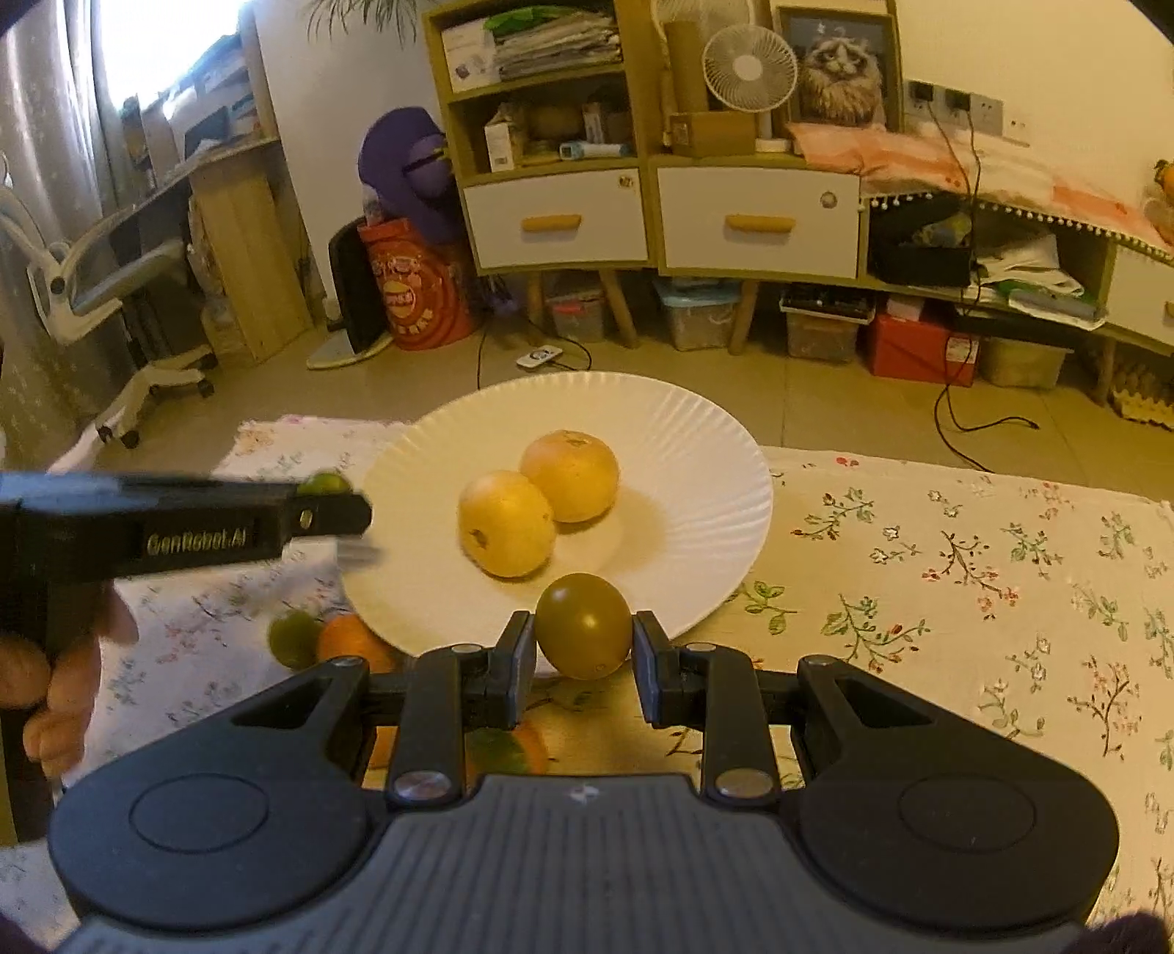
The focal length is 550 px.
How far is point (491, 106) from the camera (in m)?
0.924
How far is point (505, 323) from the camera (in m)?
1.324
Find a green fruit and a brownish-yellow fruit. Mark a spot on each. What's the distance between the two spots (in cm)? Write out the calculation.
Green fruit: at (295, 630), depth: about 23.6 cm
Brownish-yellow fruit: at (572, 468), depth: about 26.2 cm
Offset across the image: about 15.7 cm
Depth offset = 26.2 - 23.6 = 2.6 cm
Distance = sqrt(offset across the image^2 + depth offset^2) = sqrt(15.7^2 + 2.6^2) = 15.9 cm
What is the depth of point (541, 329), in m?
1.191
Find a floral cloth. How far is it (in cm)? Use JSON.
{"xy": [1012, 601], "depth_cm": 20.3}
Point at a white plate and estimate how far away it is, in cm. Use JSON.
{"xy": [682, 534], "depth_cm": 25.4}
